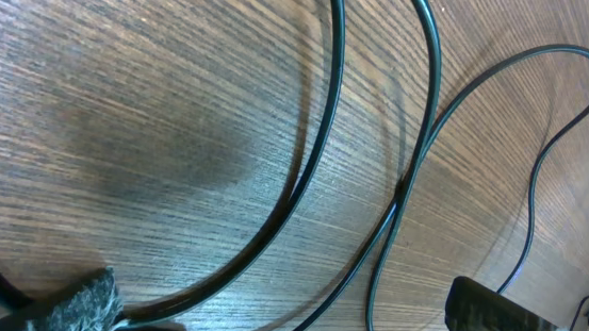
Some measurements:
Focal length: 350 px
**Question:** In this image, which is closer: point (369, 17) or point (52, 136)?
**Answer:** Point (52, 136)

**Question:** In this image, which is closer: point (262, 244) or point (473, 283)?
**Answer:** Point (473, 283)

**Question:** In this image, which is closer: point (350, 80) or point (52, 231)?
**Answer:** Point (52, 231)

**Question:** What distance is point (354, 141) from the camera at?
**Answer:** 133mm

